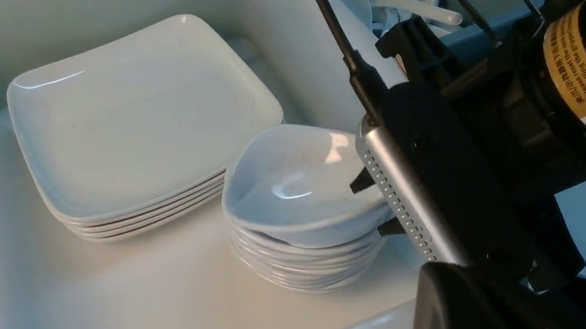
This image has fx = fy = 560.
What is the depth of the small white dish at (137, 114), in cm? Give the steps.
Actual size ~ 23.5 cm
Opposite edges: (26, 162), (255, 76)
Apparent size = sqrt((255 - 26)**2 + (162 - 76)**2) = 245 px
Depth = focal length * actual size / apparent size = 560 * 23.5 / 245 = 53.7 cm
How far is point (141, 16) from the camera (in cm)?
66.2
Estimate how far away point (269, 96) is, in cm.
55.7
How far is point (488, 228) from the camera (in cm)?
22.5
